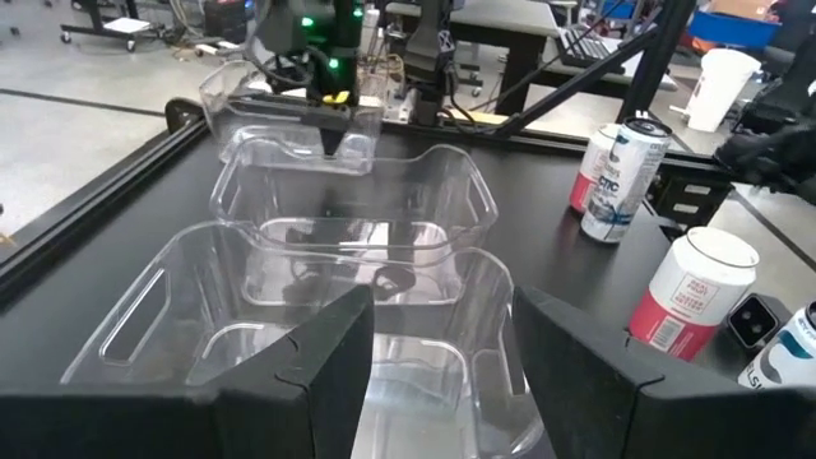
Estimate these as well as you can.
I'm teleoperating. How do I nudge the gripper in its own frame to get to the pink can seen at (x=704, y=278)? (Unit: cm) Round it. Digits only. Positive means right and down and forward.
23, 9, 21

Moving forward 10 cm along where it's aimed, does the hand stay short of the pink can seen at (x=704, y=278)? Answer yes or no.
Yes.

